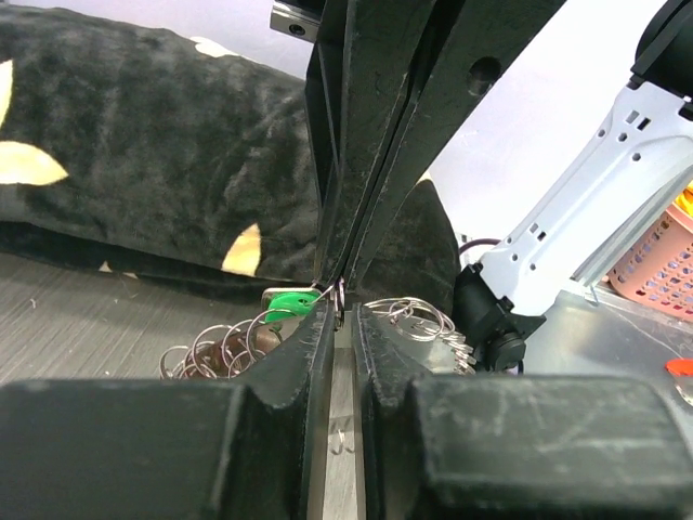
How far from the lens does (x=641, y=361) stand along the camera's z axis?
61.5cm

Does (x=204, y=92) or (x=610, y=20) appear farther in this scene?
(x=610, y=20)

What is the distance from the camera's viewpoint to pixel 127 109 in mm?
371

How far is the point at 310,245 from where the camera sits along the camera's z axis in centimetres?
39.3

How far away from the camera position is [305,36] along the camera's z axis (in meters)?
0.154

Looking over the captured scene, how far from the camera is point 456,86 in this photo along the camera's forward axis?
0.350ft

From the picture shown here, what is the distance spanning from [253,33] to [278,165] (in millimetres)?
323

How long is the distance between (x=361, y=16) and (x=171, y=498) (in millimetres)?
99

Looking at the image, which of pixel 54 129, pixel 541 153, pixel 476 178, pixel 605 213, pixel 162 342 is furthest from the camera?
pixel 476 178

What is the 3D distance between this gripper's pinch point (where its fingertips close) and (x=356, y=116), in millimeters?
67

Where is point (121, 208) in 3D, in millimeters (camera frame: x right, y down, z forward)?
(-199, -47, 372)

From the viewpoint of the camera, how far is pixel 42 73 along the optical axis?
358mm

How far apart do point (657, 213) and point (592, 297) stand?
0.161 metres

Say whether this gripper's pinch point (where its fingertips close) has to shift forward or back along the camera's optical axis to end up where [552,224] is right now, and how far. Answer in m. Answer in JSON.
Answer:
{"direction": "forward", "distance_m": 0.198}

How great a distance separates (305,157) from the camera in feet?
1.304

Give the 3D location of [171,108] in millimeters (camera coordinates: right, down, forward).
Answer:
(-158, -138, 382)

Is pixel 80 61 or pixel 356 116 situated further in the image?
pixel 80 61

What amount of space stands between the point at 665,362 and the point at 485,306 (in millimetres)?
440

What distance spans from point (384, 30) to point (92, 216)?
360mm

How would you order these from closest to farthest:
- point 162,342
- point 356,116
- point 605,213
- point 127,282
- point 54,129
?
1. point 356,116
2. point 605,213
3. point 54,129
4. point 162,342
5. point 127,282

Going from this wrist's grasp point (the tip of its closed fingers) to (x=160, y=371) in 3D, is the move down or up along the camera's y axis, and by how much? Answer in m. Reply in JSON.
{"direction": "down", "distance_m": 0.086}

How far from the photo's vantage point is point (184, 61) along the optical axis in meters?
0.411

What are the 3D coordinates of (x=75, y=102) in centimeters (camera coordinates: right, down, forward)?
(-23.4, -13.7, 36.1)

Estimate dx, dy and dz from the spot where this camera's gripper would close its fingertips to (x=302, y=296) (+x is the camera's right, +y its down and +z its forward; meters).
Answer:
(-0.013, -0.005, 0.001)

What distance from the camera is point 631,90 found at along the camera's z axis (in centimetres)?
30.5

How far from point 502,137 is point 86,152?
0.538 m

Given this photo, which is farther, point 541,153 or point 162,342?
point 541,153
